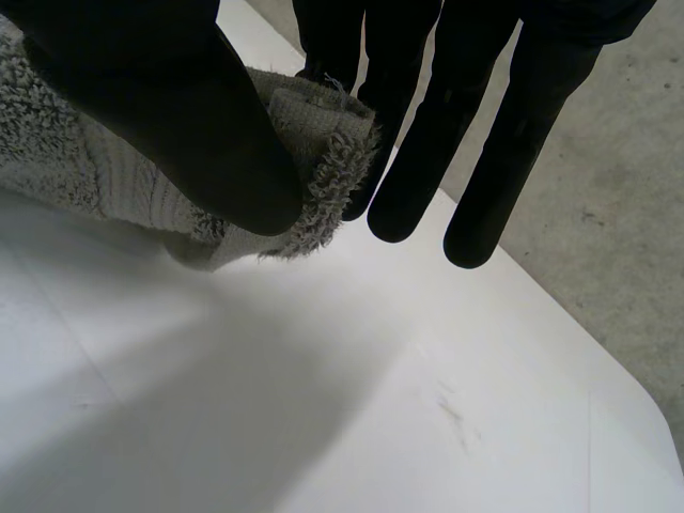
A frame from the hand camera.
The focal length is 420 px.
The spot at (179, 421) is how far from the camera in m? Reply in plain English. Approximately 0.16 m.
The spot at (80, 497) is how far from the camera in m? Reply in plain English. Approximately 0.13 m.
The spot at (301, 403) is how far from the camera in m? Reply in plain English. Approximately 0.20 m.
